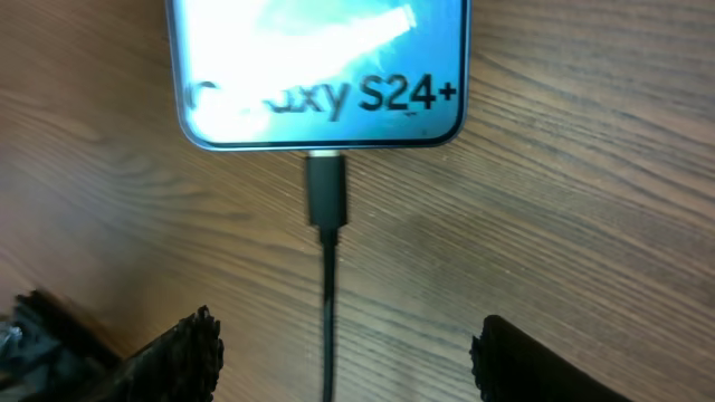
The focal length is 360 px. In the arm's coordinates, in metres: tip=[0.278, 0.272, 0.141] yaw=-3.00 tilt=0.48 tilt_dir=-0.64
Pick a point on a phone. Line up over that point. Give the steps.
Phone: at (308, 74)
Spot straight below the gripper: (435, 232)
Gap right in the image ≈ -0.013 m
Gap up in the image ≈ 0.066 m
Image right, in the arm's axes = (cos(yaw), sin(yaw)) = (cos(-3.00), sin(-3.00)) = (-0.990, -0.141)
Image up, in the arm's axes = (-sin(yaw), cos(yaw)) = (0.141, -0.990)
Move = gap right × image right + gap up × image up = -0.013 × (-0.990, -0.141) + 0.066 × (0.141, -0.990) = (0.022, -0.064) m
New position = tip + move = (0.278, 0.272) + (0.022, -0.064) = (0.300, 0.208) m
Distance to move = √(0.022² + (-0.064)²) = 0.068 m
Lined up before moving (within 0.02 m)? 0.068 ≥ 0.02, so no
